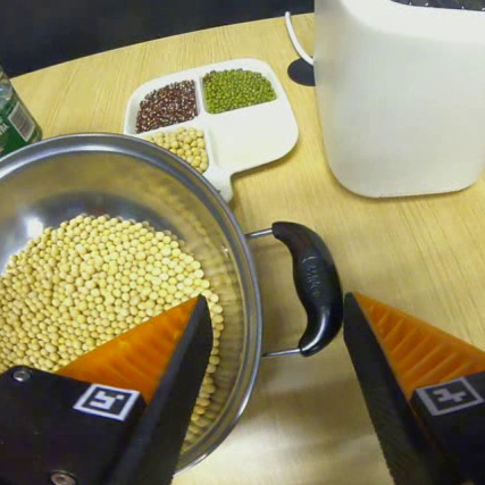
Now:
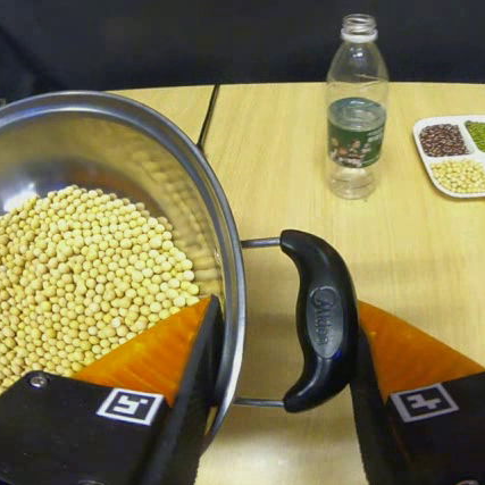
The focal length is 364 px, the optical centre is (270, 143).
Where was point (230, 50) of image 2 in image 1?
out of view
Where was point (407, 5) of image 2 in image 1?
out of view
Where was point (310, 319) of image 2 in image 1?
on the gripper
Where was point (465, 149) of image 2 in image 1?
[191, 113]
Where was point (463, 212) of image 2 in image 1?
hidden
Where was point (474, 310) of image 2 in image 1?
hidden
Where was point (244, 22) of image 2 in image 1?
out of view
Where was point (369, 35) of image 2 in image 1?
out of view
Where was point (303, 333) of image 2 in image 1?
on the gripper
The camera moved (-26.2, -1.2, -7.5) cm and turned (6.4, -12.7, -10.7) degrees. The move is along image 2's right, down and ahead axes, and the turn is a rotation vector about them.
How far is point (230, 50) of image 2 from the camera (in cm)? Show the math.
Match in image 1: out of view, so can't triangulate
Depth: about 68.4 cm
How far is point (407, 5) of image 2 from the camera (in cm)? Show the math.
Match in image 1: out of view, so can't triangulate
Depth: about 58.5 cm
